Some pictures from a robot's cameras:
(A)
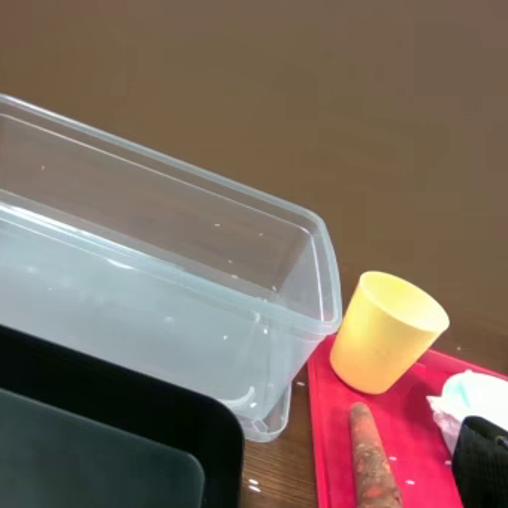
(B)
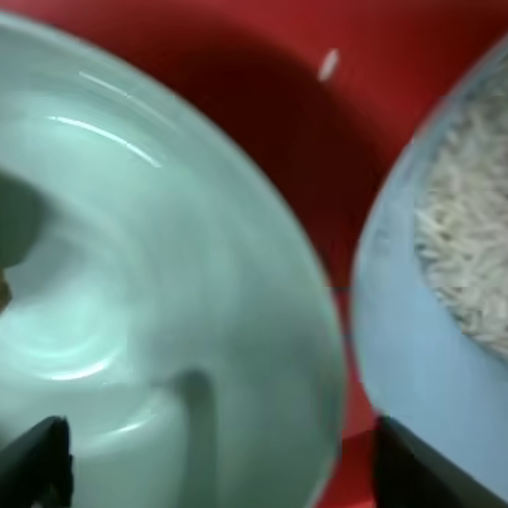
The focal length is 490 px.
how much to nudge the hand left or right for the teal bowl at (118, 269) It comes to 2.5 centimetres left.
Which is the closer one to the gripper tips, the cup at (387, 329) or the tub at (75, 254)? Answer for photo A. The answer is the tub.
